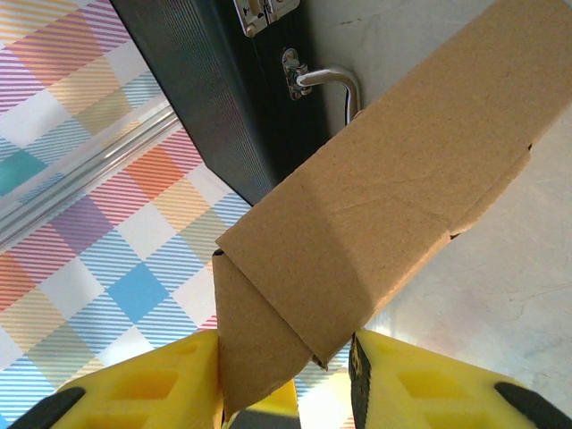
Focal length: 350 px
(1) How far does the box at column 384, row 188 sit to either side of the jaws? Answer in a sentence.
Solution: The arm's lateral step to align the jaws with the box at column 384, row 188 is 2.7 cm to the right.
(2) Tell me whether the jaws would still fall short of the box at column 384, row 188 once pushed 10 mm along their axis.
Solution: yes
